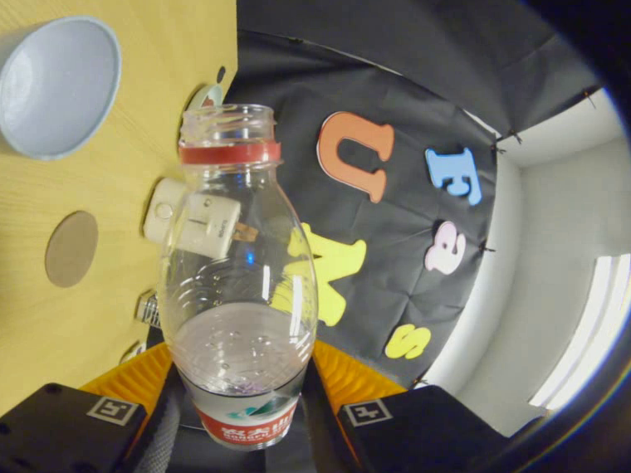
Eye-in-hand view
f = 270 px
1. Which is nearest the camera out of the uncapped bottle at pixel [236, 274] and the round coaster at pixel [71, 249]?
That would be the uncapped bottle.
